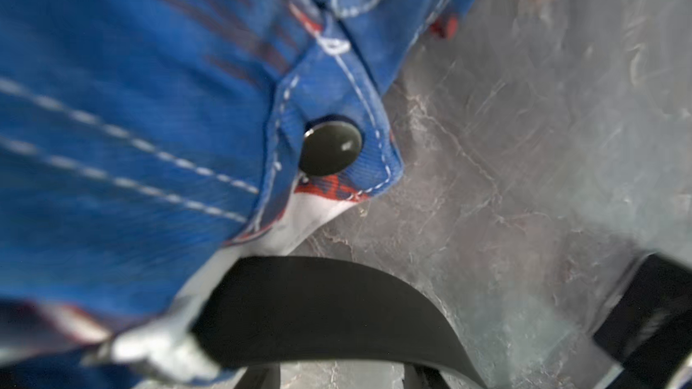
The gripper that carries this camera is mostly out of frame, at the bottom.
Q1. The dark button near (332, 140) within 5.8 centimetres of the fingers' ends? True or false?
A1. false

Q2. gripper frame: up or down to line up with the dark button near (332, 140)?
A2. up

